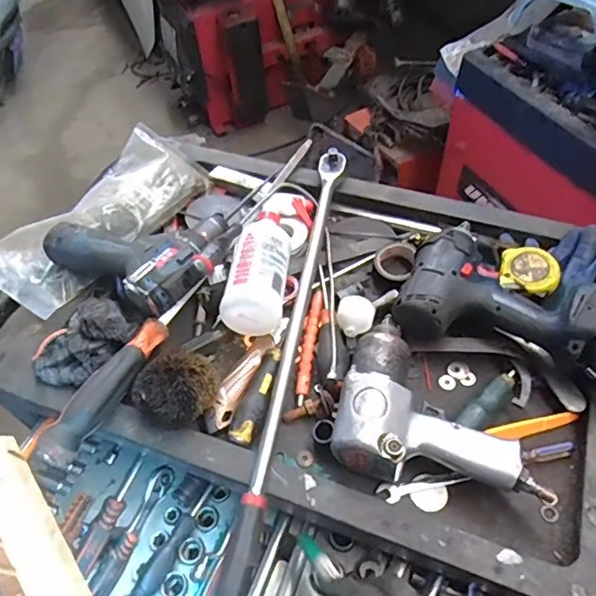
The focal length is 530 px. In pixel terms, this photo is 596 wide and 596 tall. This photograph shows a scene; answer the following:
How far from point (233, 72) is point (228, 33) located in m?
0.151

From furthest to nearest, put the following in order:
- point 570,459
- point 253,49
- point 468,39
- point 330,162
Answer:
1. point 253,49
2. point 468,39
3. point 330,162
4. point 570,459

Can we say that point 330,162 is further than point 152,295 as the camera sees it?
Yes

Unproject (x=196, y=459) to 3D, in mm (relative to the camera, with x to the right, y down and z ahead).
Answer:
(-103, 164, 537)

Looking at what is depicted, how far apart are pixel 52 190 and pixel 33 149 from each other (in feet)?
1.359

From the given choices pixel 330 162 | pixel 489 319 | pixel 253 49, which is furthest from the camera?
pixel 253 49

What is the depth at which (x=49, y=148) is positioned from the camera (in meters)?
2.429

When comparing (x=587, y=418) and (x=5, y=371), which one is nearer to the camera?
(x=587, y=418)

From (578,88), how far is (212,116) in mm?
1709

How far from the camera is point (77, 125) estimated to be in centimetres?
256.9

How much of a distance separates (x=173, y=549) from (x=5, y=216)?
197.1 centimetres

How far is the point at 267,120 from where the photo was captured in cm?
234.5

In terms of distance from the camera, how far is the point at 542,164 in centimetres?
111.3

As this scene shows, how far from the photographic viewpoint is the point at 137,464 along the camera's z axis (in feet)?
2.056

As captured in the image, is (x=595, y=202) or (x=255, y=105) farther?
(x=255, y=105)

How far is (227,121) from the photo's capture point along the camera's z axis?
2405 mm

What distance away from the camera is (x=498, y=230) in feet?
2.327

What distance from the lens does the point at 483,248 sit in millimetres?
662

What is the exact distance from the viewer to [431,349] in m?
0.608

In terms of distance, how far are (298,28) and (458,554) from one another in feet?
7.242

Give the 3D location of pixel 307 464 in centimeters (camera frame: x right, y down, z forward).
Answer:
(1.0, 17.3, 55.1)

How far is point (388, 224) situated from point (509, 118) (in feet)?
1.859

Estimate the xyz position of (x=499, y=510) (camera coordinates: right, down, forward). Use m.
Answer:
(0.195, 0.205, 0.512)
